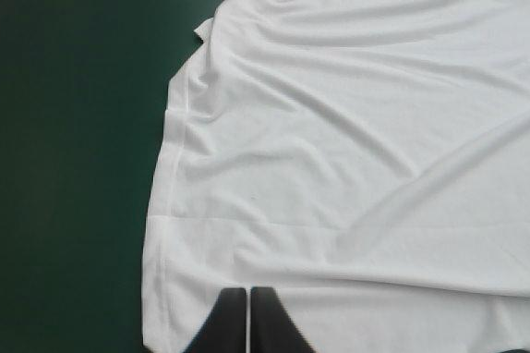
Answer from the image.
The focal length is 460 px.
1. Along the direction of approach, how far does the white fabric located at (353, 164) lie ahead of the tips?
327 mm
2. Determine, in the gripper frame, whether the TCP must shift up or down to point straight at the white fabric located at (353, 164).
down
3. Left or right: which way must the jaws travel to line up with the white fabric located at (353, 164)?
right
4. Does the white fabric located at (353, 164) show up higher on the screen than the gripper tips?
yes
